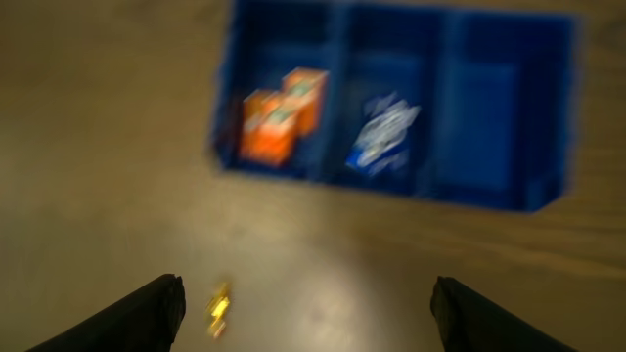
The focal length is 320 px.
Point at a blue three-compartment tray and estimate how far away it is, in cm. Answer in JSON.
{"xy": [474, 64], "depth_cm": 31.3}
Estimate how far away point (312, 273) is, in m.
0.318
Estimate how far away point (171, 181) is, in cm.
32.8
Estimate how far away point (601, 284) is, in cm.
30.7
